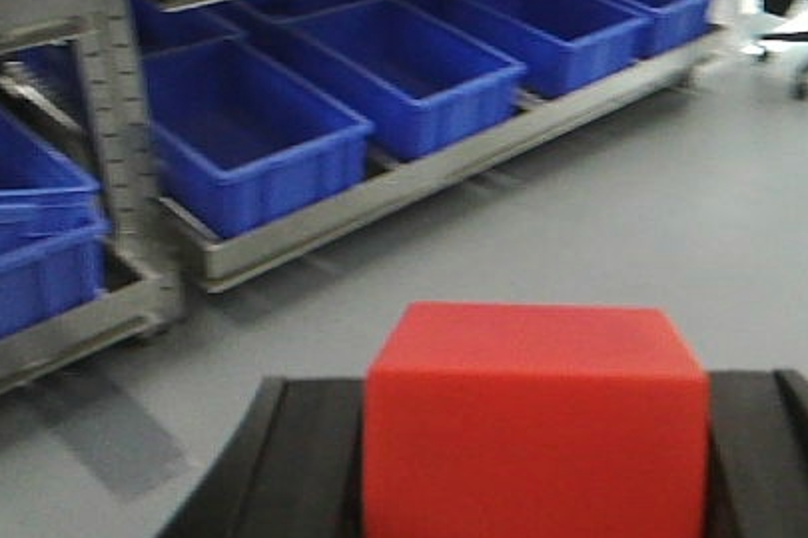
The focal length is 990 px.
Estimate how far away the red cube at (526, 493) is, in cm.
9.3
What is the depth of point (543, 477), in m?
0.094
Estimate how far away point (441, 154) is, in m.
2.157
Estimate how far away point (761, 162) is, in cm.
227.9
